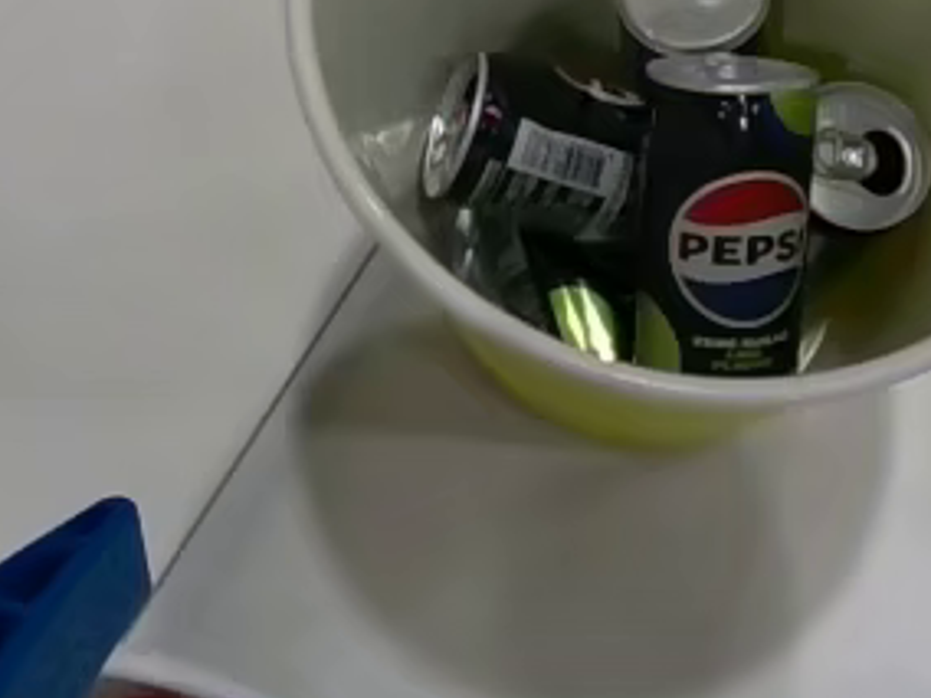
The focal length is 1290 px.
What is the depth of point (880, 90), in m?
0.429
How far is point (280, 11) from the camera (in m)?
0.546
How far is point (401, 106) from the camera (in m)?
0.377
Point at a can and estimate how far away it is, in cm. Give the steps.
Position in the image: (726, 175)
Endpoints: (644, 210), (807, 221)
Apparent span = √((807 − 644)² + (221 − 210)²) = 163 px
True span ≈ 4.8 cm
Distance = focal length × true span ÷ apparent span = 1290 × 4.8 ÷ 163 = 38.0 cm
